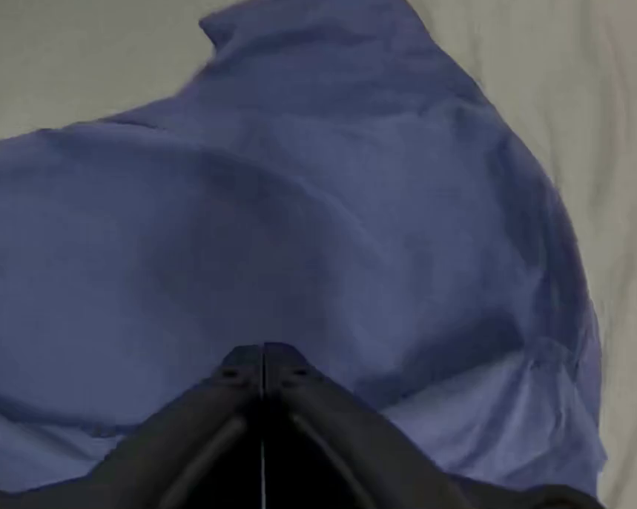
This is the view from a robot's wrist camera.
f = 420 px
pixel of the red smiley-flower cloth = no red smiley-flower cloth in view
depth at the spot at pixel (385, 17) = 11.1 inches
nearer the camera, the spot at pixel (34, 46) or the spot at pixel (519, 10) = the spot at pixel (519, 10)
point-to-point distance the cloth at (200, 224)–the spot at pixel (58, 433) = 6.5 inches
